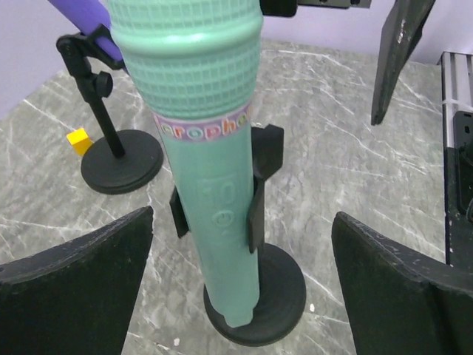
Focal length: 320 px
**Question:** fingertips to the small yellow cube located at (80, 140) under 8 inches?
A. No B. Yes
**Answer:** A

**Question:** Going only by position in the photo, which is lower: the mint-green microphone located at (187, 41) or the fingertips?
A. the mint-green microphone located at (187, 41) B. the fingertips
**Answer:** B

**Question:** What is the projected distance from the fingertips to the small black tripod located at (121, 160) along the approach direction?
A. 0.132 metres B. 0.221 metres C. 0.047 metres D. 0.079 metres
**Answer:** B

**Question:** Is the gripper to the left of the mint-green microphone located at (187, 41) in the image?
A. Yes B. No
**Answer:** B

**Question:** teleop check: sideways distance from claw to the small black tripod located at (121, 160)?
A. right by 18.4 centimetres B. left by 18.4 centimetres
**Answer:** B

